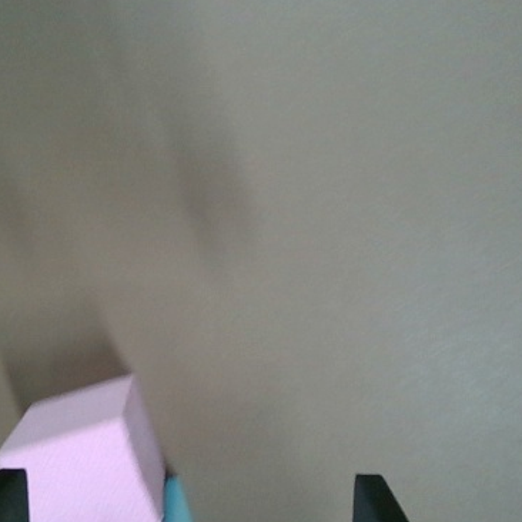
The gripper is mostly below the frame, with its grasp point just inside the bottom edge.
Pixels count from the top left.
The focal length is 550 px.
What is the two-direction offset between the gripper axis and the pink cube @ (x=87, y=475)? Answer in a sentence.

To center the pink cube @ (x=87, y=475) on the tool axis, the gripper moves 5.2 cm to the left and 2.6 cm down.

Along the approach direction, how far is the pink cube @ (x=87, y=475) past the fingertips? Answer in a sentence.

The approach depth from the fingertips to the pink cube @ (x=87, y=475) is about 8.0 cm.

